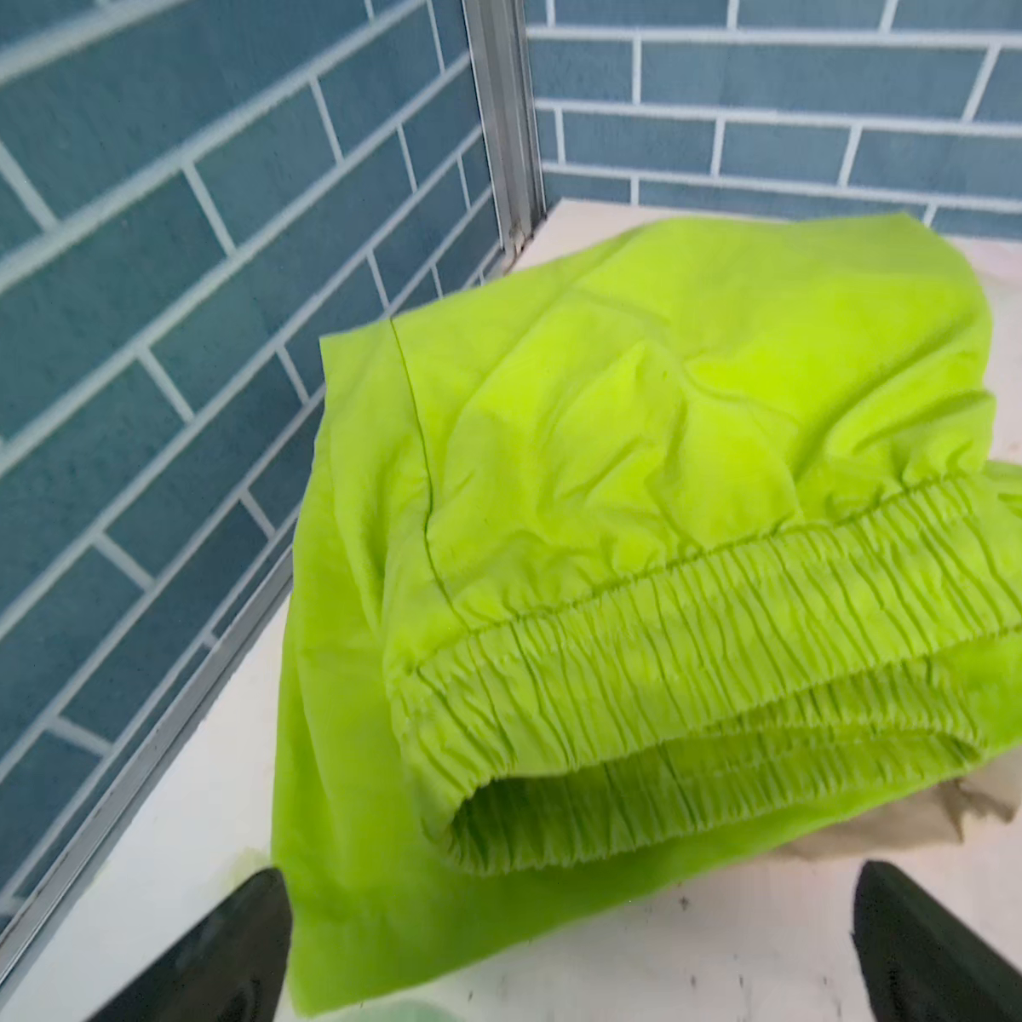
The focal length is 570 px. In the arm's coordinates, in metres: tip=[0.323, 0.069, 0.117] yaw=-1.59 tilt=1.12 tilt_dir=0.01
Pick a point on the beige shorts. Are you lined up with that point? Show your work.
Beige shorts: pixel (985, 806)
Where the gripper would land, going straight down: (581, 955)
Gap right in the image ≈ 0.139 m
Gap up in the image ≈ 0.038 m
Image right, in the arm's axes = (cos(yaw), sin(yaw)) = (cos(-1.59), sin(-1.59)) = (-0.019, -1.000)
Image up, in the arm's axes = (-sin(yaw), cos(yaw)) = (1.000, -0.019)
Move = gap right * image right + gap up * image up = 0.139 * (-0.019, -1.000) + 0.038 * (1.000, -0.019) = (0.035, -0.140) m
Goal = tip + move = (0.323, 0.069) + (0.035, -0.140) = (0.358, -0.071) m
Length of the move = sqrt(0.035^2 + (-0.140)^2) = 0.144 m
Lined up (within 0.02 m)? 0.144 >= 0.02, so no
